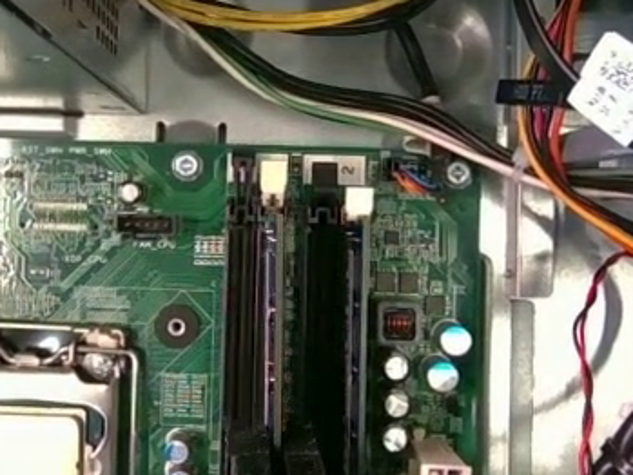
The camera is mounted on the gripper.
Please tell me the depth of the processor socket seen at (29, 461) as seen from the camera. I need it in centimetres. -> About 18.5 centimetres.
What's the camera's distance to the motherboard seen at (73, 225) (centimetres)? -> About 19.0 centimetres.
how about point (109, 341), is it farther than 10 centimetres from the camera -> Yes.
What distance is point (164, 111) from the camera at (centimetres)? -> About 20.1 centimetres.
